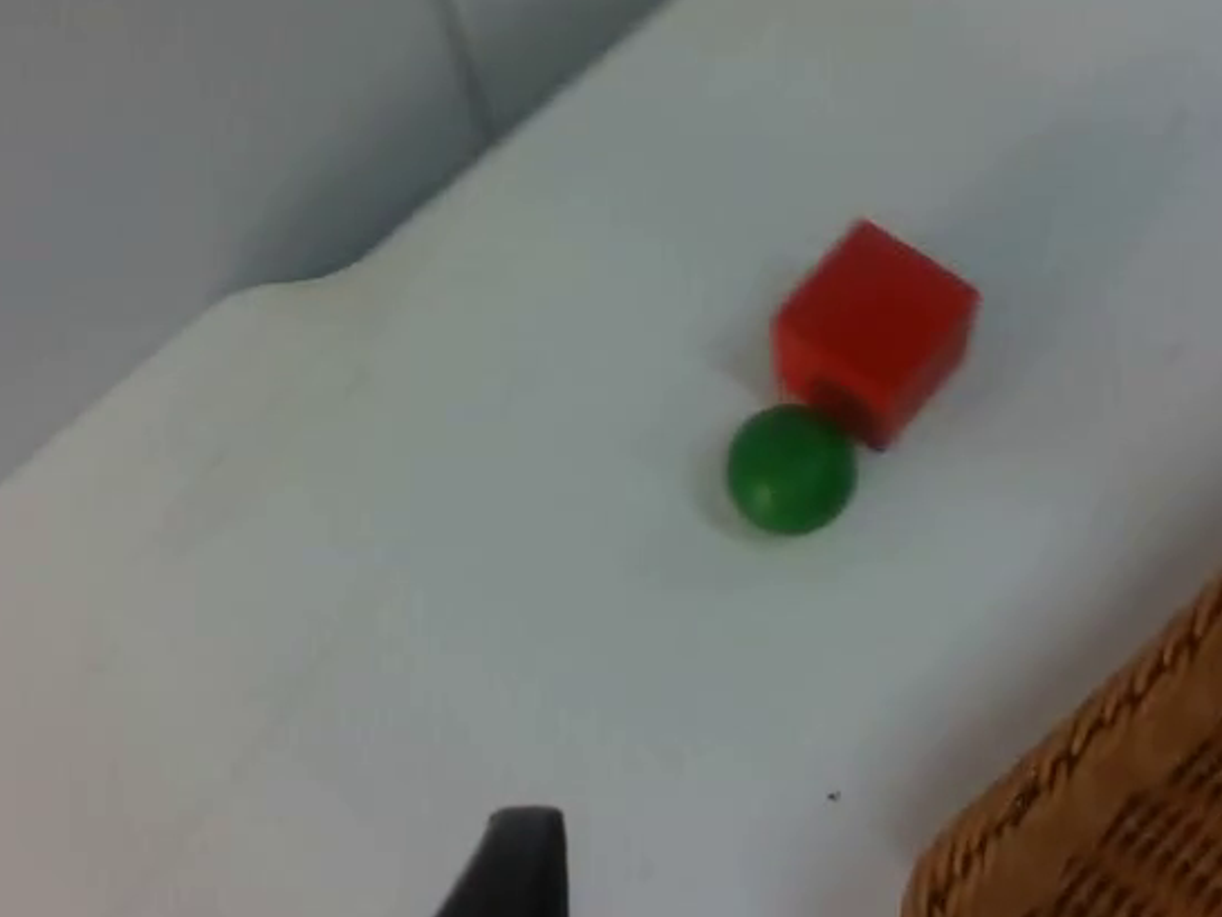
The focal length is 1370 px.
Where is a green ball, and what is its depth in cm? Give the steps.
Position in the image: (794, 467)
Endpoints: (733, 435), (842, 507)
Size in the image = √((842 − 733)² + (507 − 435)²) = 131 px
Physical size ≈ 4.3 cm
Distance from the camera = focal length × physical size / size in the image = 1370 × 4.3 / 131 = 45.0 cm
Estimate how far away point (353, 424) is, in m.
0.523
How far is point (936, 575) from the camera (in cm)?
46.4
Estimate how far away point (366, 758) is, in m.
0.471
